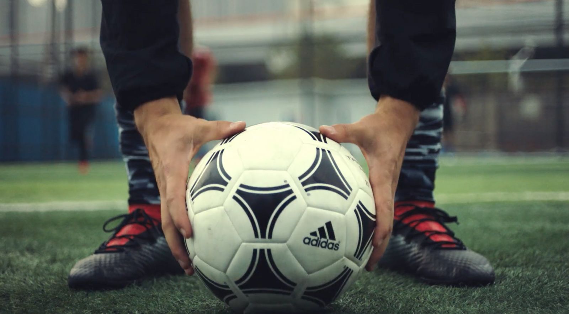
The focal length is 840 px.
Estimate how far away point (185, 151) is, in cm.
92.9
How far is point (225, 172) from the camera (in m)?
0.897
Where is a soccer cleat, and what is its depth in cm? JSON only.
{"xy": [433, 248], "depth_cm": 111.5}
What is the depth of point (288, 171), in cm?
88.3
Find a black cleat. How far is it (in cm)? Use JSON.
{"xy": [126, 255], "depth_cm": 111.1}
